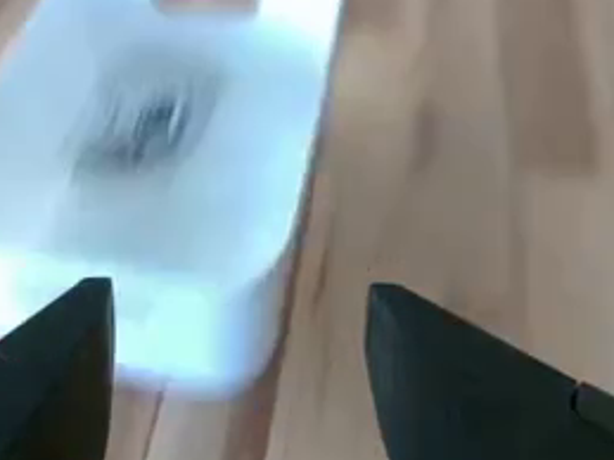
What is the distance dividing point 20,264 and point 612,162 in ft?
0.924

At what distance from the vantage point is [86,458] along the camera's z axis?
0.087 meters

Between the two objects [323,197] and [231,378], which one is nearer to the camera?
[231,378]

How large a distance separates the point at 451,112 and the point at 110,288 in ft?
1.093

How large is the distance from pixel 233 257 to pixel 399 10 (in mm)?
212

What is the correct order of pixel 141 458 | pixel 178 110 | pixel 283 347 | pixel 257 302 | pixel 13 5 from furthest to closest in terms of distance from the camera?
pixel 13 5
pixel 178 110
pixel 283 347
pixel 141 458
pixel 257 302

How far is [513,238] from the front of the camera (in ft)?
1.179

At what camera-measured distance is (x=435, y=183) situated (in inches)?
14.98

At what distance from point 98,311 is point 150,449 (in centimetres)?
21.6

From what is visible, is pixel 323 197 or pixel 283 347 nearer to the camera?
pixel 283 347

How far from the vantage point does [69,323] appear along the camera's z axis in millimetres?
85

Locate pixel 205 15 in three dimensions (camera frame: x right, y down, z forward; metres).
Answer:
(-0.053, -0.111, 0.388)

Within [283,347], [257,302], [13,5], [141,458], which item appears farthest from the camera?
[13,5]

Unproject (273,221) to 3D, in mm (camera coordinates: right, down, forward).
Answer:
(-16, -4, 356)

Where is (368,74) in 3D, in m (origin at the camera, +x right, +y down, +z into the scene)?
(0.033, -0.086, 0.434)

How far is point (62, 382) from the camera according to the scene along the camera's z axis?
72mm

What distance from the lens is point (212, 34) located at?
39.6 centimetres

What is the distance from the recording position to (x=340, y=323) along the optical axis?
12.93 inches

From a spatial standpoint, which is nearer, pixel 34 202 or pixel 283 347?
pixel 283 347

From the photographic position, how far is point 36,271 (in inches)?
9.89

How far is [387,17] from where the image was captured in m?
0.467

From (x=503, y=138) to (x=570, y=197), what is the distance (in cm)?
4.5
